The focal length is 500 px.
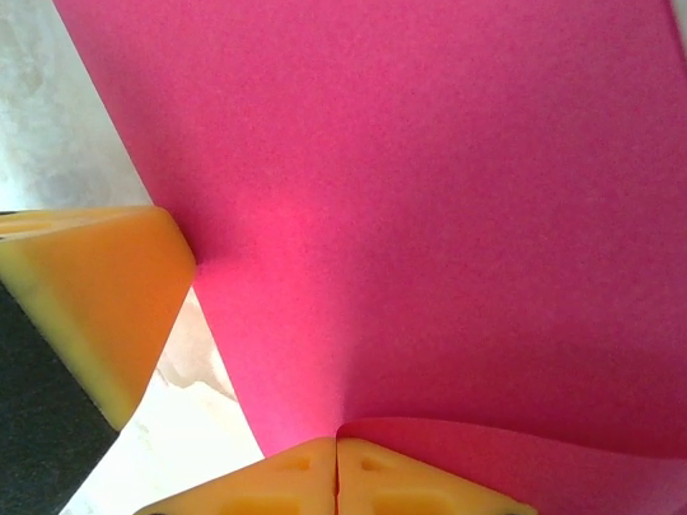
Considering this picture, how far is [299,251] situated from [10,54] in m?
0.106

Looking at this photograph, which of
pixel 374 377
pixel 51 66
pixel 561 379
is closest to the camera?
pixel 561 379

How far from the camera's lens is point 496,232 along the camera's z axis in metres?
0.060

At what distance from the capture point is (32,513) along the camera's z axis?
0.199 feet

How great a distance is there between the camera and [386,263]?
73 millimetres

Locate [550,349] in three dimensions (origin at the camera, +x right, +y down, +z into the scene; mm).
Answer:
(25, 11, 61)

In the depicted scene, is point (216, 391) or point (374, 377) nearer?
point (374, 377)

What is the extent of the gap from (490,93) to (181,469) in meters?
0.142

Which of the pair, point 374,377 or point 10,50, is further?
point 10,50

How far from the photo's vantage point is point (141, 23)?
0.298 ft

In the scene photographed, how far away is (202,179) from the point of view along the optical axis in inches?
3.72

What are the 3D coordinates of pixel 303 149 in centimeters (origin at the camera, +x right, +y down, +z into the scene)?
(-0.6, -1.6, 7.7)

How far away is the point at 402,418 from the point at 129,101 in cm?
8.1

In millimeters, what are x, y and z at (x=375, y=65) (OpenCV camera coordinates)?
(4, -24, 63)

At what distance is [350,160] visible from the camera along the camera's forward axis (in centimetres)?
7.1

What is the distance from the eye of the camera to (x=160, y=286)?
0.089 m

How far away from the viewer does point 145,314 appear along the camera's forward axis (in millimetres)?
83

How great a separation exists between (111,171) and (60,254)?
0.052 meters

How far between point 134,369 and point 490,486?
2.25 inches

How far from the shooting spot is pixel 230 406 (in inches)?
4.64

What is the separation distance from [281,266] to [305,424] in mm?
33

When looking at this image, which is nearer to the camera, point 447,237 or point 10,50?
point 447,237

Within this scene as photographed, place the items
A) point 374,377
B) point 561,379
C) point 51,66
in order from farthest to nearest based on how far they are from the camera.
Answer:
point 51,66 → point 374,377 → point 561,379
